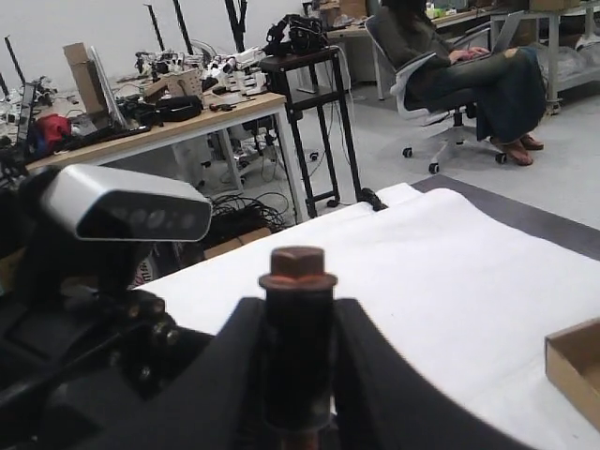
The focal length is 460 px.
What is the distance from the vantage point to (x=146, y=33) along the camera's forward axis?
3.29 meters

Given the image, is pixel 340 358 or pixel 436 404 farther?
pixel 340 358

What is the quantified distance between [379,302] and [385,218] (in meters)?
0.19

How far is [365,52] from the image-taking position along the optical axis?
15.436ft

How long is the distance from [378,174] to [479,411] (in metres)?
2.42

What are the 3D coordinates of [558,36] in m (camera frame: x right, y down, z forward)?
(1.625, -1.074, 2.933)

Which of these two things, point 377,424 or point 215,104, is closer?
point 377,424

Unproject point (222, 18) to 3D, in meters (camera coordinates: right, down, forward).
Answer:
(-0.558, -1.301, 3.207)

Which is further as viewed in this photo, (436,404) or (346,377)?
(346,377)

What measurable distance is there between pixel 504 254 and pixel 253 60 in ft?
5.10

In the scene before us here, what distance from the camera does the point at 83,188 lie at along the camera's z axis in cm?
17.8

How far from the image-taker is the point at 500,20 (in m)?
2.96

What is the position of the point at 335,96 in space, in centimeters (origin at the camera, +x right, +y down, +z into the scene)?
(14.0, -47.1, 197.8)

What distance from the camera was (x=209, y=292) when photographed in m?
0.61

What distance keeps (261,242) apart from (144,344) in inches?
20.30

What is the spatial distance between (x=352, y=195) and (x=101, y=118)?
1282mm

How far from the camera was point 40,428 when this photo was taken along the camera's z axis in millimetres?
140

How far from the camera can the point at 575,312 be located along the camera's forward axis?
44.0cm

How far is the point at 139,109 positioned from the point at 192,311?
1.31m

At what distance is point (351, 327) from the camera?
9.8cm

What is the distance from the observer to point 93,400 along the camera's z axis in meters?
0.14

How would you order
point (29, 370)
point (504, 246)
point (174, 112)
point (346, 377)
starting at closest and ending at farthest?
point (346, 377), point (29, 370), point (504, 246), point (174, 112)

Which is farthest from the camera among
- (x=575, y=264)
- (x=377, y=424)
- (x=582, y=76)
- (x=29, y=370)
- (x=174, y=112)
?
(x=582, y=76)
